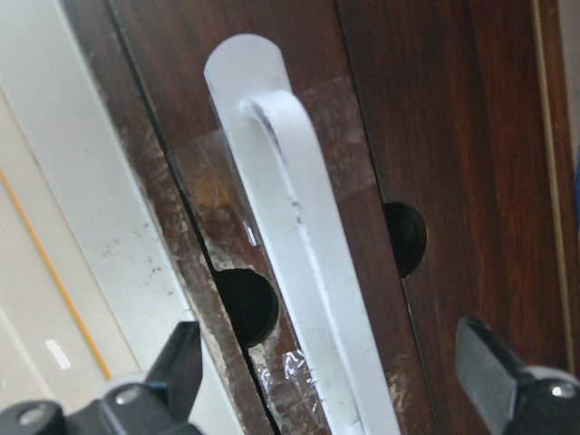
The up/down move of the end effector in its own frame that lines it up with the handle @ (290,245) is 2.6 centimetres up.
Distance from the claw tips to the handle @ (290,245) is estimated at 3.1 centimetres.
